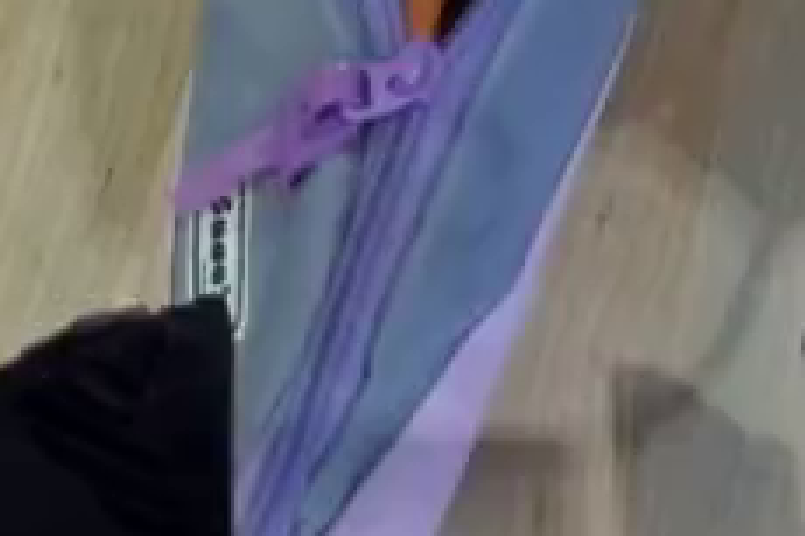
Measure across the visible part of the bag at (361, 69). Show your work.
Physical size ~ 8.8 cm
Endpoints: (205, 28), (590, 130)
Apparent size = sqrt((590 - 205)**2 + (130 - 28)**2) = 398 px
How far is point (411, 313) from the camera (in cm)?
23.3
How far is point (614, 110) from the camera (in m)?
0.34
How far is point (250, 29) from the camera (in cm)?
27.8
